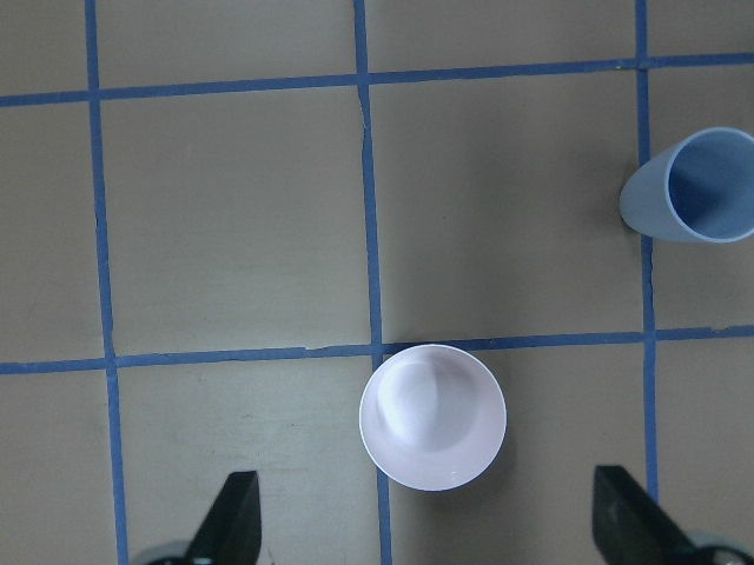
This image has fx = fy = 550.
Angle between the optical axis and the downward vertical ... 2 degrees
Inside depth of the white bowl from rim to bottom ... 1.6 inches
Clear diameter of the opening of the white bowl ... 4.4 inches
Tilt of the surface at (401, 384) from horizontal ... 6 degrees
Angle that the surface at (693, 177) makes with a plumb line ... 11 degrees
